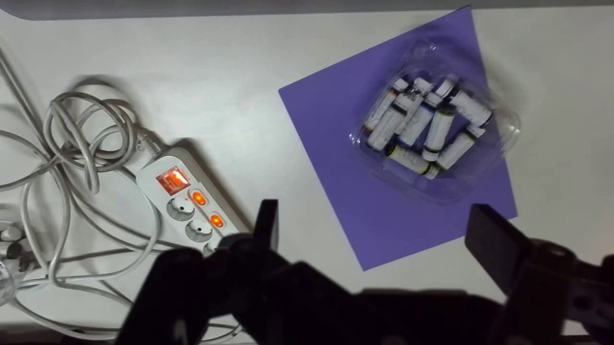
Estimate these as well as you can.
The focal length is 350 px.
By my estimate, the large switch at 172,180 is 47.4 cm from the camera.
Measured in 3D, the distance from the purple sheet at 331,158 to the spot at 368,107 is 8.9 cm.
As the crow flies, the large switch at 172,180 to the spot at 123,281 is 23.7 cm.
